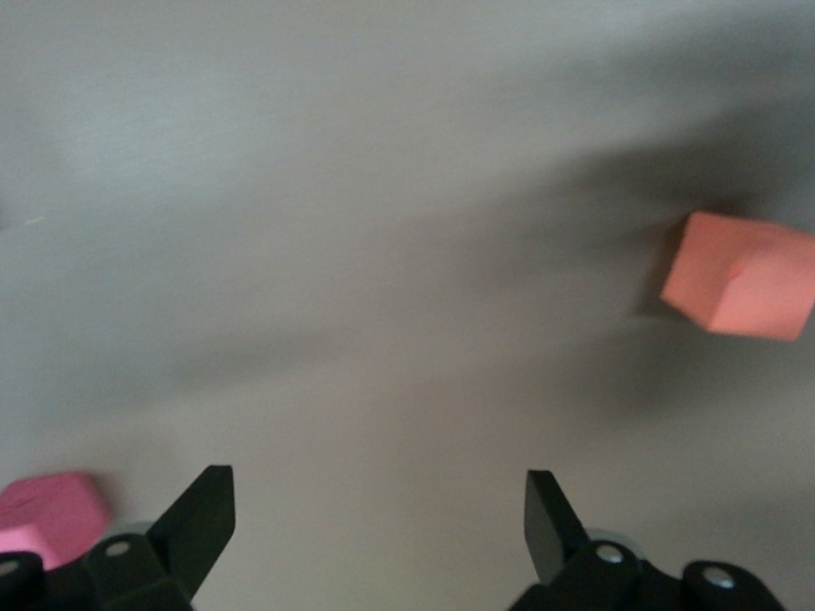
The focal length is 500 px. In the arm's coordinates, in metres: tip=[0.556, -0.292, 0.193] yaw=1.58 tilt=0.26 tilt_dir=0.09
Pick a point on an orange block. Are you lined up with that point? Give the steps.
Orange block: at (743, 274)
Spot straight below the gripper: (389, 303)
Offset right in the image ≈ 0.209 m
Offset up in the image ≈ 0.032 m
Image right, in the arm's axes = (cos(yaw), sin(yaw)) = (cos(1.58), sin(1.58)) = (-0.009, 1.000)
Image up, in the arm's axes = (-sin(yaw), cos(yaw)) = (-1.000, -0.009)
Move = offset right × image right + offset up × image up = 0.209 × (-0.009, 1.000) + 0.032 × (-1.000, -0.009) = (-0.034, 0.209) m
Target = tip + move = (0.556, -0.292) + (-0.034, 0.209) = (0.522, -0.083) m
Distance to move = √((-0.034)² + 0.209²) = 0.212 m
Lined up (within 0.02 m)? 0.212 ≥ 0.02, so no
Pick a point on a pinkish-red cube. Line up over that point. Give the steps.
Pinkish-red cube: at (55, 516)
Spot straight below the gripper: (389, 303)
Offset right in the image ≈ -0.258 m
Offset up in the image ≈ -0.152 m
Image right, in the arm's axes = (cos(yaw), sin(yaw)) = (cos(1.58), sin(1.58)) = (-0.009, 1.000)
Image up, in the arm's axes = (-sin(yaw), cos(yaw)) = (-1.000, -0.009)
Move = offset right × image right + offset up × image up = -0.258 × (-0.009, 1.000) + (-0.152) × (-1.000, -0.009) = (0.154, -0.257) m
Target = tip + move = (0.556, -0.292) + (0.154, -0.257) = (0.710, -0.549) m
Distance to move = √(0.154² + (-0.257)²) = 0.300 m
Lined up to begin with (within 0.02 m)? 0.300 ≥ 0.02, so no
